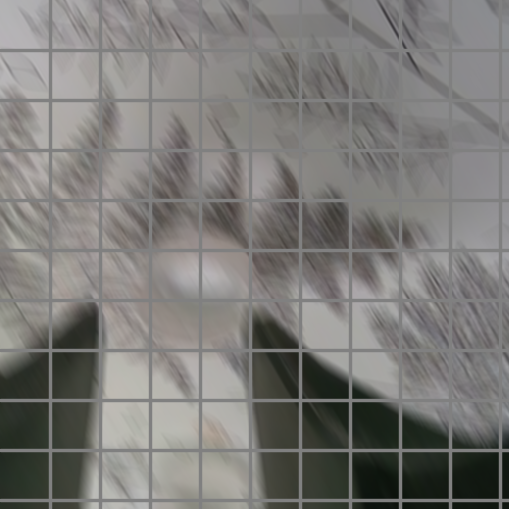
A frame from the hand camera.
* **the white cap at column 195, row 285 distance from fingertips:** 0.4 inches
